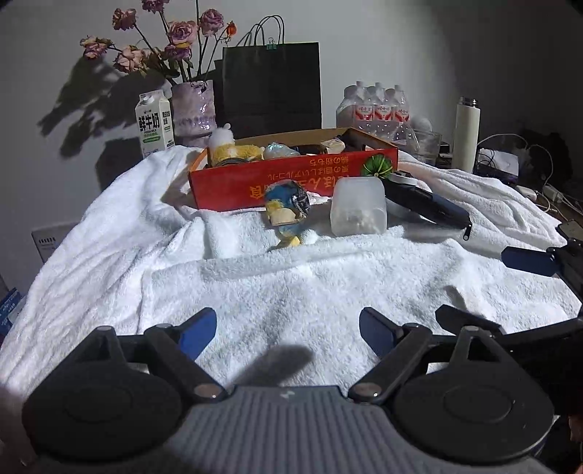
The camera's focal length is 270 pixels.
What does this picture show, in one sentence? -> It shows a black gripper in front of a cloth-covered table with a red box and assorted household items on it.
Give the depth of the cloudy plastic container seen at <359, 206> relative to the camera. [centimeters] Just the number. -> 29.1
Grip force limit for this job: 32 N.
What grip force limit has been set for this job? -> The grip force limit is 32 N.
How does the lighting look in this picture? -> Fairly dim, with soft shadows on the wall.
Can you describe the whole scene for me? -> A table covered with a white fluffy cloth holds a red box filled with small items, along with a translucent container, a dark packet and a black handheld object. Behind the box are a carton, a vase of flowers, a black bag with handles, some clear bottles and a pale cylindrical bottle. Black gripper parts show at the bottom and another black mechanical part is on the right.
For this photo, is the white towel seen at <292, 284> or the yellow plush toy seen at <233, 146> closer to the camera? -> white towel
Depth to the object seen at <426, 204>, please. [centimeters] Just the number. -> 28.2
